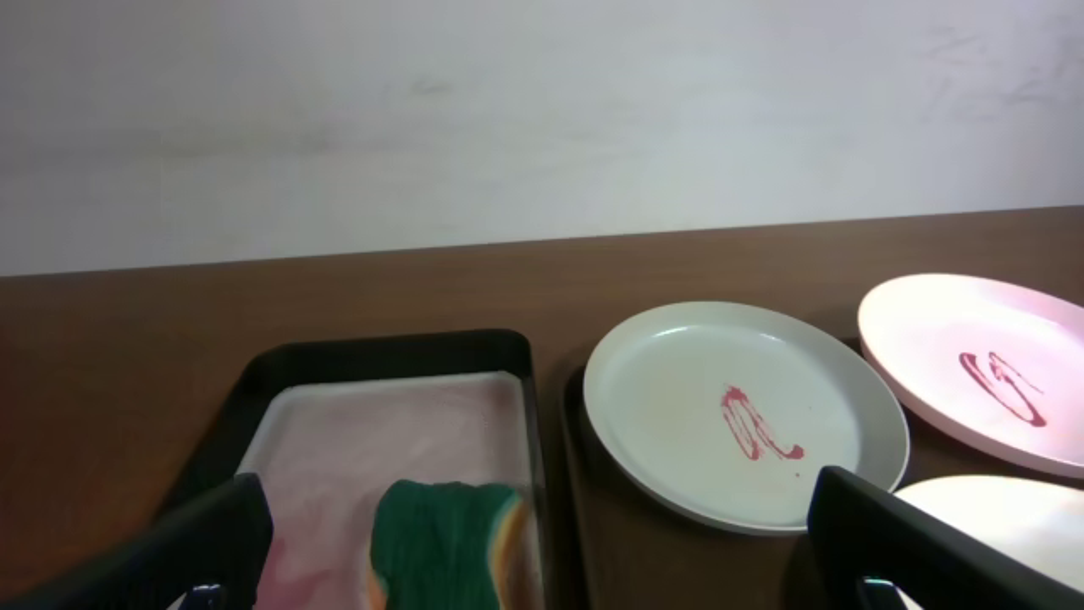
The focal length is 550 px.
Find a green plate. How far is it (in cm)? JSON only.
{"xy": [744, 415], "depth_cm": 34.3}
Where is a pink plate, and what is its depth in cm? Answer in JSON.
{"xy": [993, 368], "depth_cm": 37.3}
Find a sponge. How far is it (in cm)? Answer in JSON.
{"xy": [444, 541], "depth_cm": 24.7}
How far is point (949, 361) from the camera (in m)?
0.377
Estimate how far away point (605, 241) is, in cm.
62.1
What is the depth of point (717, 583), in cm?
25.7
